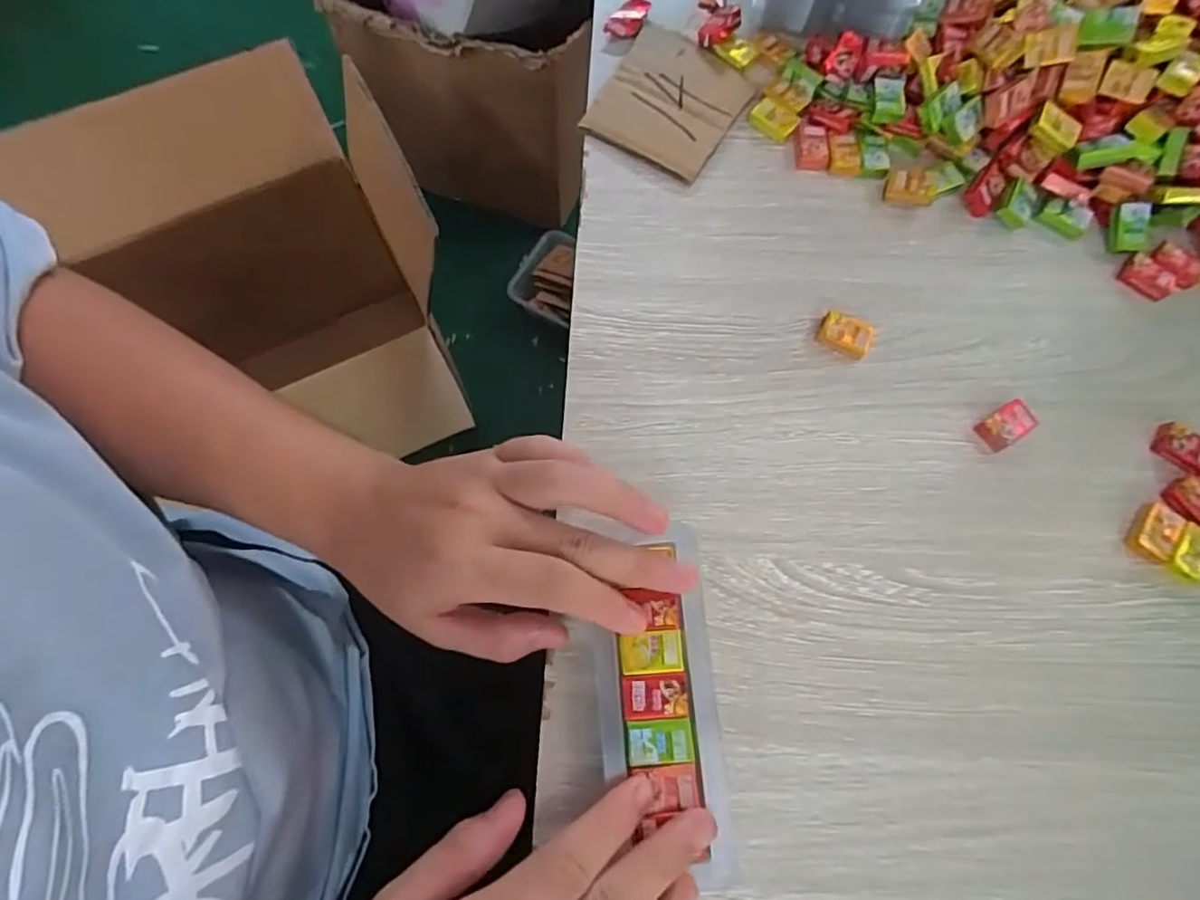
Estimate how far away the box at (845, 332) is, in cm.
33.1
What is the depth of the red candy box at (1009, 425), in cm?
31.7
